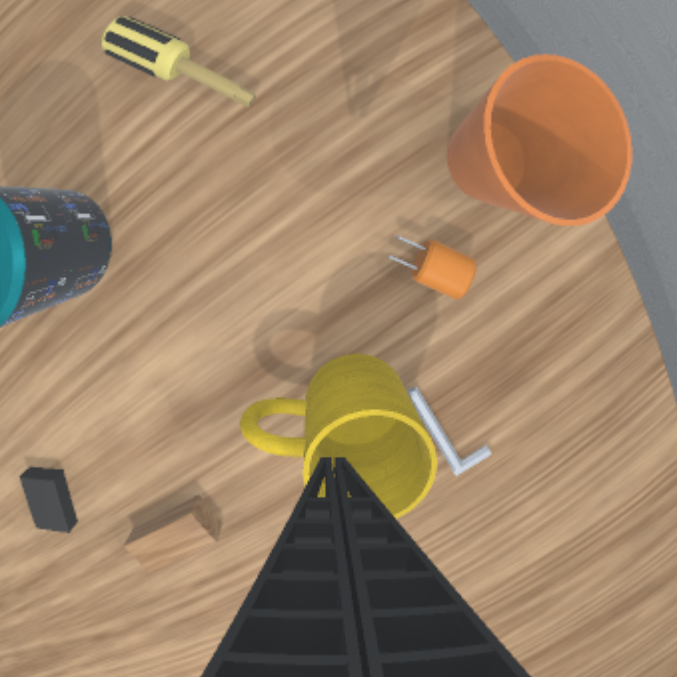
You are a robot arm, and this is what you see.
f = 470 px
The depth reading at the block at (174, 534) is 306 millimeters.
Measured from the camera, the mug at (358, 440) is 317 millimeters away.
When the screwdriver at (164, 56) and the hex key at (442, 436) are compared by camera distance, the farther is the hex key.
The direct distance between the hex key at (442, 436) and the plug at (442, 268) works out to 118 millimeters.
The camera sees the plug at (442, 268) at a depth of 267 millimeters.
